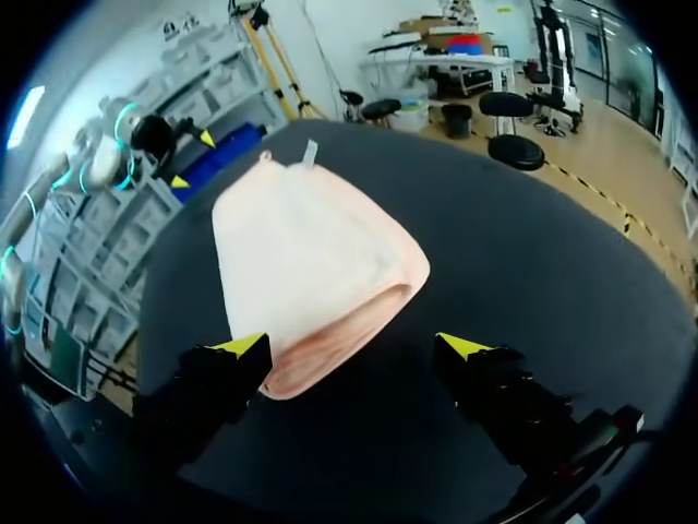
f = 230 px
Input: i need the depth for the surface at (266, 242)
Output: The surface at (266, 242) sits about 0.246 meters away.
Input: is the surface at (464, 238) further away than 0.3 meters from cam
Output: No.
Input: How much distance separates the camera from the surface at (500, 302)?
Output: About 0.152 meters.
